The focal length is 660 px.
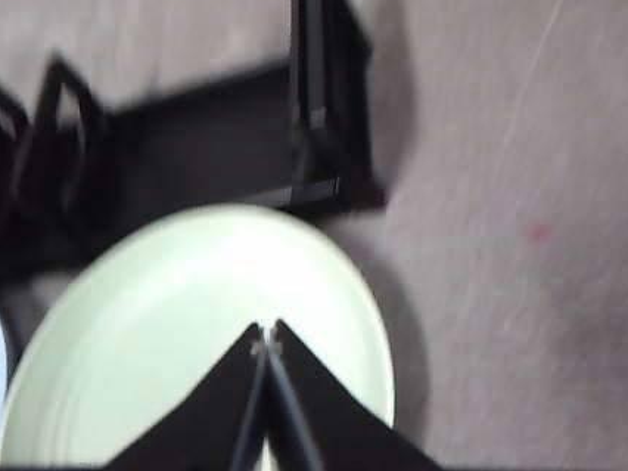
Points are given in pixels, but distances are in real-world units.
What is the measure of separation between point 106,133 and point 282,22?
0.135 m

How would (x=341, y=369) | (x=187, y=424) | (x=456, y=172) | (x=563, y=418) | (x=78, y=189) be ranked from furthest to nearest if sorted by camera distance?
(x=78, y=189) > (x=456, y=172) > (x=341, y=369) > (x=563, y=418) > (x=187, y=424)

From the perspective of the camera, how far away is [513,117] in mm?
326

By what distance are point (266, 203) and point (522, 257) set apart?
125mm

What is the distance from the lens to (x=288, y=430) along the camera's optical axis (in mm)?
98

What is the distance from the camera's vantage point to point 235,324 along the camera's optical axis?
335mm

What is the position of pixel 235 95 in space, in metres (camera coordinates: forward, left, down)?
(0.401, 0.048, -0.086)

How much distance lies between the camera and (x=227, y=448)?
0.276 ft

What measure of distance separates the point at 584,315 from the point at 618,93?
0.107 m

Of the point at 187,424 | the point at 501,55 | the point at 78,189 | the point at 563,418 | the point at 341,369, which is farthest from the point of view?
the point at 78,189

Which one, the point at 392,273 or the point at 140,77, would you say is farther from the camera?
the point at 140,77

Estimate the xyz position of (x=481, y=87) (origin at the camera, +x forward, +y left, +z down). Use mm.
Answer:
(341, -84, -75)

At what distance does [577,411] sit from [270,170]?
0.191 meters

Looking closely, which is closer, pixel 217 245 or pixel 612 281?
pixel 612 281

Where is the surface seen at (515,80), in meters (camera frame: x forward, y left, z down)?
(0.335, -0.099, -0.077)

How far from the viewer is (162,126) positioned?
0.418m

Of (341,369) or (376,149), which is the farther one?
(376,149)

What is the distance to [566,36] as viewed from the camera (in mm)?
335

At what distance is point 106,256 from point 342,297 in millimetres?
143

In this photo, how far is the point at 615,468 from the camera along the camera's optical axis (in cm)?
24.5

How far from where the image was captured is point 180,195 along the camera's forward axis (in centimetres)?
38.4

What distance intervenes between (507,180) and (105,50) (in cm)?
32.8

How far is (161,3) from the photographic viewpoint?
0.495 meters
